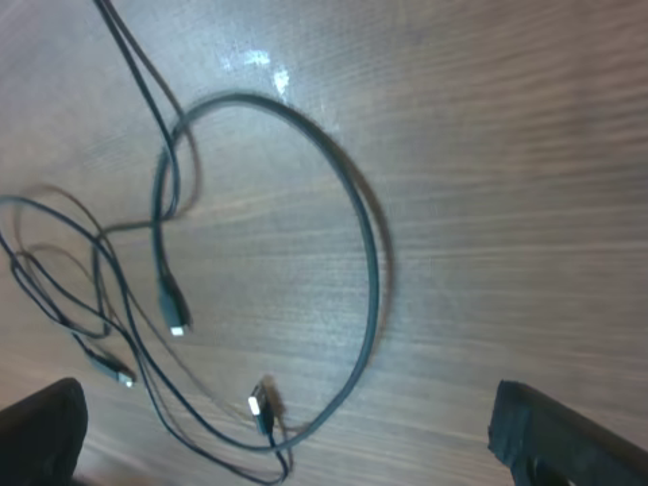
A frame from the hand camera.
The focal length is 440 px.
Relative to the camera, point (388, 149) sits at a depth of 160 mm.
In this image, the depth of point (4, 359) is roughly 507 mm.
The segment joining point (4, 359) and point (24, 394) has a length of 59 mm.
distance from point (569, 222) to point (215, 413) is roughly 263 mm
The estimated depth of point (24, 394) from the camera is 533 mm.
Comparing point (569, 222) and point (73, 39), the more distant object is point (73, 39).
